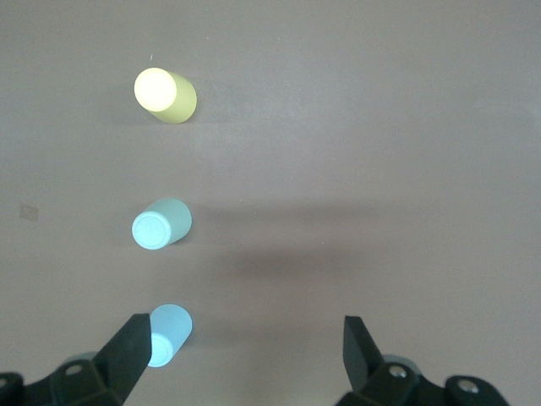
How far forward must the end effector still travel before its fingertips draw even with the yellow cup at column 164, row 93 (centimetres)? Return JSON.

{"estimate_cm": 28.9}

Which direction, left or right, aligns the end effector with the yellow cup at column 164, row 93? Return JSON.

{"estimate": "left"}

